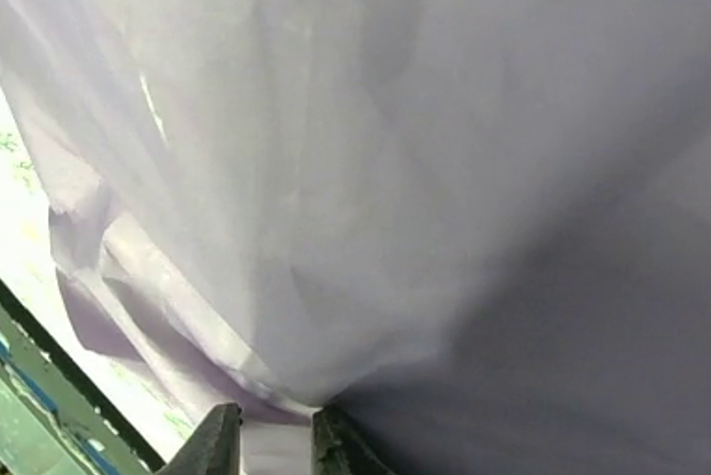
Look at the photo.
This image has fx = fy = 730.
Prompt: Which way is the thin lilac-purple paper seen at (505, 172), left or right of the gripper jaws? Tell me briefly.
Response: Hmm, right.

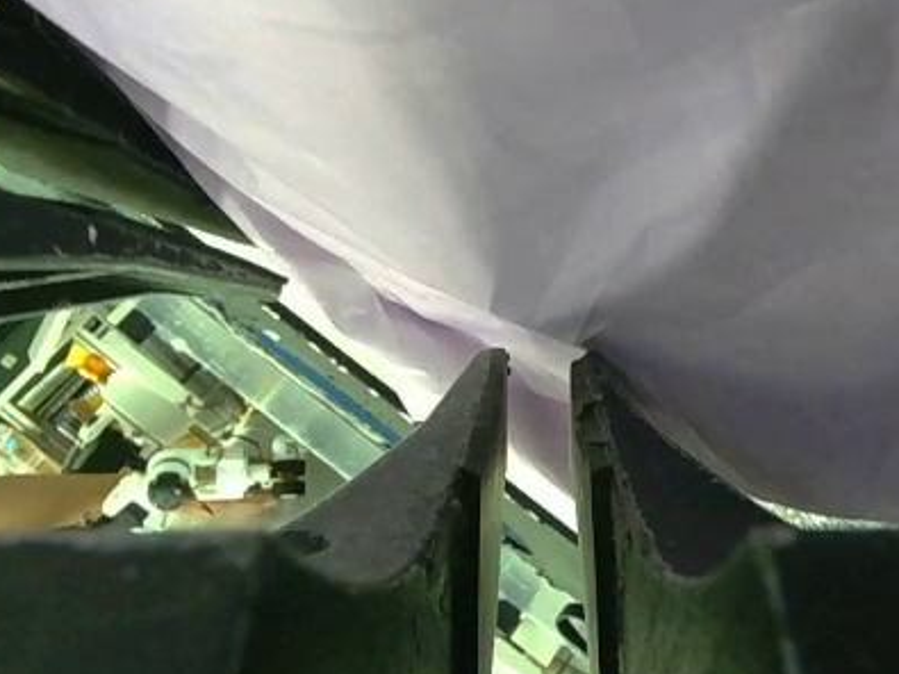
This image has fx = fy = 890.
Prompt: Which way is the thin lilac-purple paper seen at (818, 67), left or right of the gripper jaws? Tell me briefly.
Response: Hmm, right.

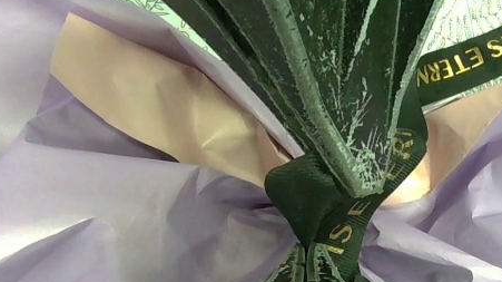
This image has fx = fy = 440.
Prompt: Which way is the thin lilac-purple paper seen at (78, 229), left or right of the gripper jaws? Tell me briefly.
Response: Hmm, left.

